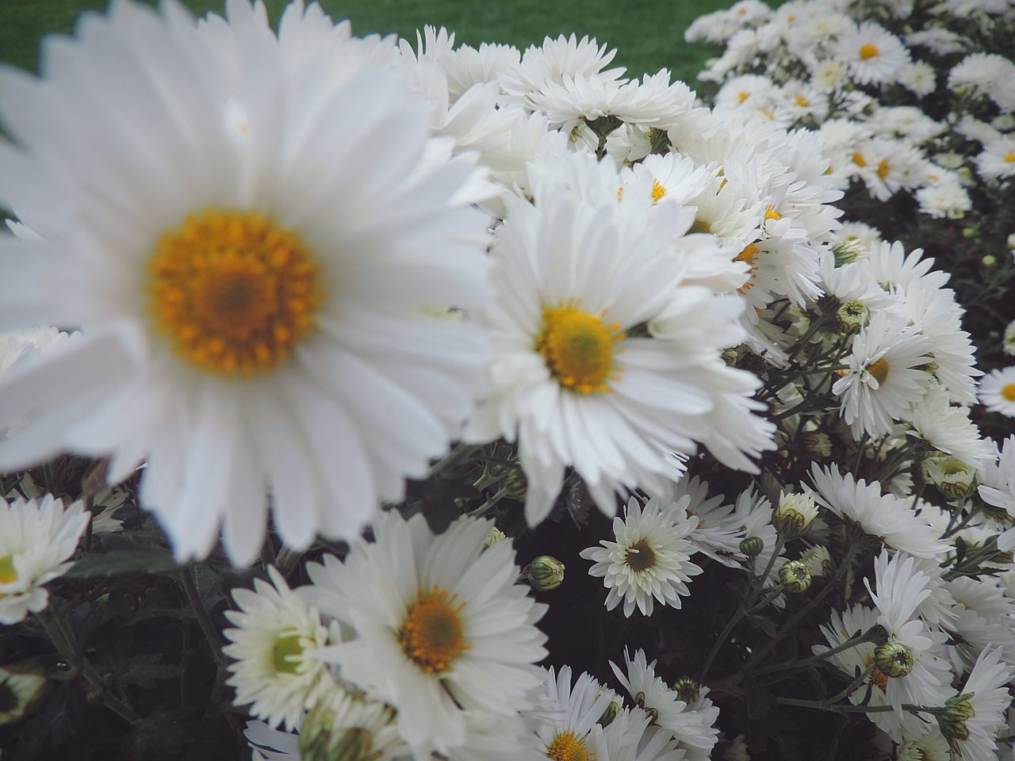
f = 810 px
- longest dimension the small white flower at [647, 556]
Spell it out.
- three centimetres
- Verify: width of the large white daisy at [608, 342] > 10 centimetres?
- no
- What's the distance from my viewpoint to the small white flower at [647, 556]? Spell it out.
- twenty centimetres
